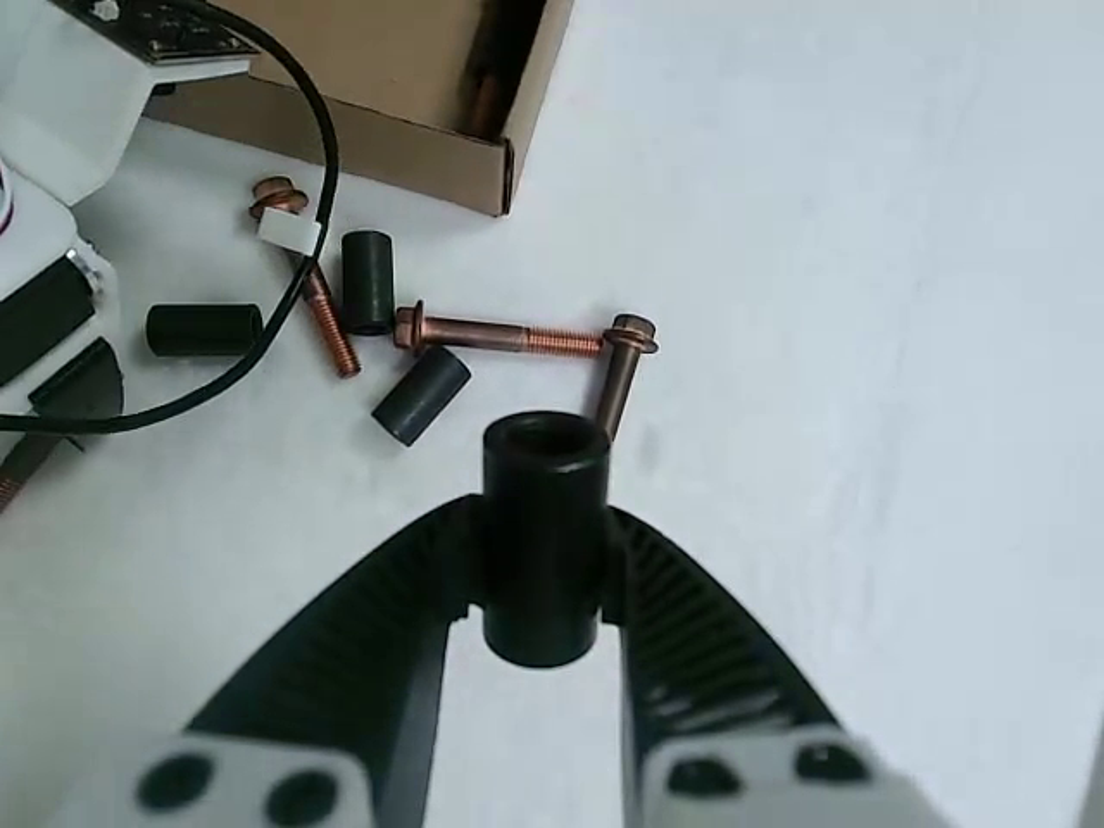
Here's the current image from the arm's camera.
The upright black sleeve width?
My estimate is 21mm.
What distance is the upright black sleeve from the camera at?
It's about 118mm away.
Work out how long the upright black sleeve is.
42mm or so.
